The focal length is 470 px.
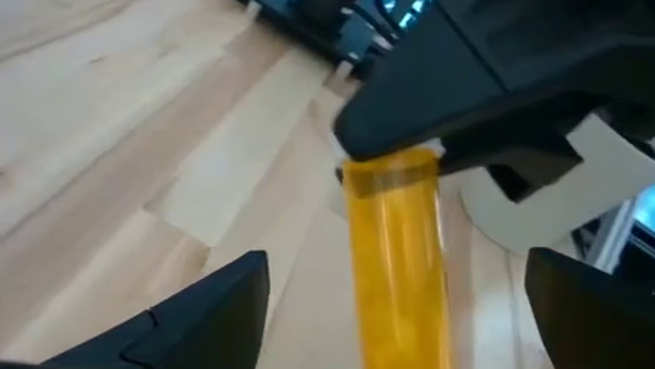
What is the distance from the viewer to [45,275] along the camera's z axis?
0.681 ft

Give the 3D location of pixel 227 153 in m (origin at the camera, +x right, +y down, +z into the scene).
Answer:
(-0.066, -0.021, 0.319)

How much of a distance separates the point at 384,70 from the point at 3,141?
221mm

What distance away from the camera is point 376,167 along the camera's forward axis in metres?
0.11

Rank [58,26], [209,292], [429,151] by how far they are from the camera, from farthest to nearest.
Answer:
[58,26], [429,151], [209,292]

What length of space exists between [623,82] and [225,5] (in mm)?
428

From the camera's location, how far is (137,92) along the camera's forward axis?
0.32m

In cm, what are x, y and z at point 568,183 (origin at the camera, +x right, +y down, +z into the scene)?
(18.4, -0.1, 34.8)

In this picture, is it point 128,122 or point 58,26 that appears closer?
point 128,122

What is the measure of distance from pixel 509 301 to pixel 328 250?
16.2 centimetres

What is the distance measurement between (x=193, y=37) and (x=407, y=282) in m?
0.35

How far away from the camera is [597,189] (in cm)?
34.8

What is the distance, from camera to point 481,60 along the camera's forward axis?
10.0 cm

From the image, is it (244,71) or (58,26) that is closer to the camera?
(58,26)

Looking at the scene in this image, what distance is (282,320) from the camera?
0.820 feet

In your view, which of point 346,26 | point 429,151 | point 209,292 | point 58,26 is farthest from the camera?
point 346,26

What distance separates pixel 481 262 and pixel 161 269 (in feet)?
0.83

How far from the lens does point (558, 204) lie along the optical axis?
36.3 centimetres

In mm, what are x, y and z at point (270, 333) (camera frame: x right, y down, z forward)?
(-28, 76, 241)

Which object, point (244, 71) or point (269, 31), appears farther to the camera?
point (269, 31)

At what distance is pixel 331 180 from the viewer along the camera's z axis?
1.164 feet

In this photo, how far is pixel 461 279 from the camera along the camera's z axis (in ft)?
1.15

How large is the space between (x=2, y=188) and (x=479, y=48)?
224 millimetres
